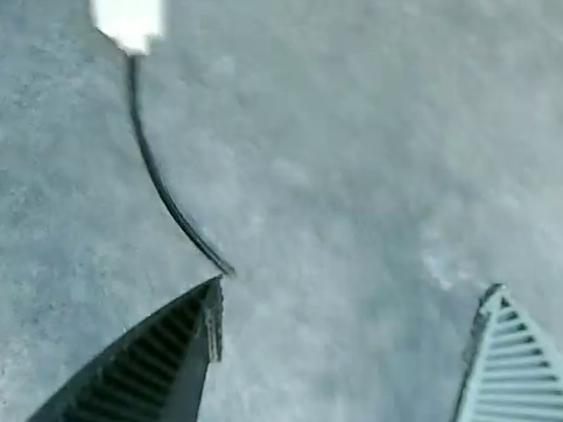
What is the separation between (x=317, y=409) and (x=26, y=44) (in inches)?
9.90

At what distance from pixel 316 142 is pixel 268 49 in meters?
0.054

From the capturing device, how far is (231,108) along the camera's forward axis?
280mm

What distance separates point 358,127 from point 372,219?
1.84 inches

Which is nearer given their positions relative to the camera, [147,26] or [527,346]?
[527,346]

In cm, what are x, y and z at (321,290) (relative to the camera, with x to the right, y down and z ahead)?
(2.1, 4.2, 27.7)

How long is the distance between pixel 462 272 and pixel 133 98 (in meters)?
0.194

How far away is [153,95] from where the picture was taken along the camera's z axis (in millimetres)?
288

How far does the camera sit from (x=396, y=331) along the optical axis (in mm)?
270

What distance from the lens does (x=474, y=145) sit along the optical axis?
10.13 inches

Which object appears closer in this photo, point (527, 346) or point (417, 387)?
point (527, 346)

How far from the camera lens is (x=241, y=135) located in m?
0.280

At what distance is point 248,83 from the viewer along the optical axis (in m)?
0.277

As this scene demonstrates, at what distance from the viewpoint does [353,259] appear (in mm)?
273

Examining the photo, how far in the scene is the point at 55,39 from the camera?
281 millimetres

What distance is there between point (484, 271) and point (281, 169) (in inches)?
4.39

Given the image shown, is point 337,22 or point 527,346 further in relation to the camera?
point 337,22

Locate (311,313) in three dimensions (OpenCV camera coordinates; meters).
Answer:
(0.016, 0.054, 0.279)

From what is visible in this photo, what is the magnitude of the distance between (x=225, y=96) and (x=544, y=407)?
22.7 centimetres

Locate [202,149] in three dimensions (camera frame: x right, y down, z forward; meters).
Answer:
(-0.043, -0.033, 0.285)

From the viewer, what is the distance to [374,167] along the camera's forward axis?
0.268m
